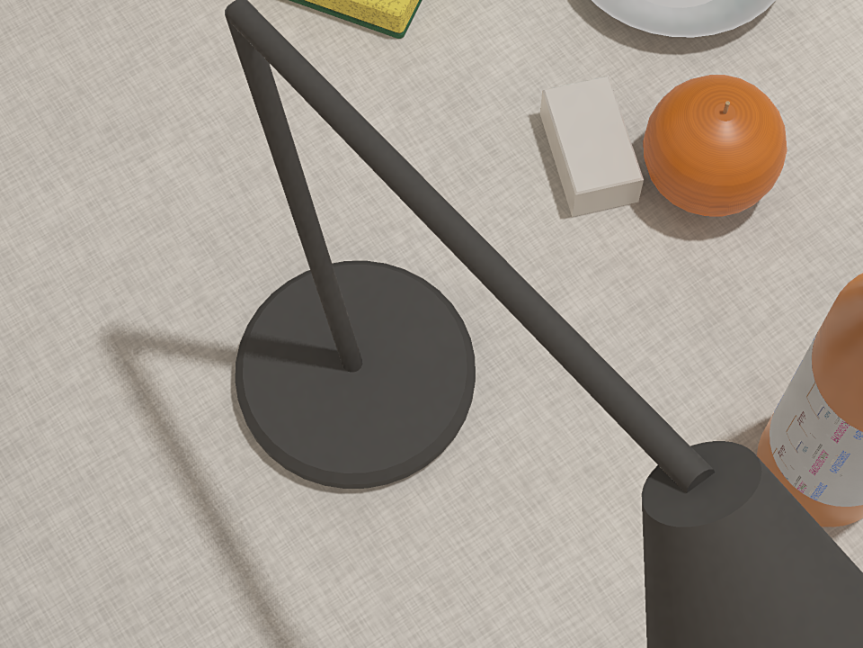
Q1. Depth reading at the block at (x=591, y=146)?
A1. 96.1 centimeters

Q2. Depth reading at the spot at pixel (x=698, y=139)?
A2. 91.4 centimeters

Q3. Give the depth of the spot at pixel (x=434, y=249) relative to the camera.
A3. 96.9 centimeters

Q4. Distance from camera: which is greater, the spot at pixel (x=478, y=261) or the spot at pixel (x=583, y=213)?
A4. The spot at pixel (x=583, y=213)

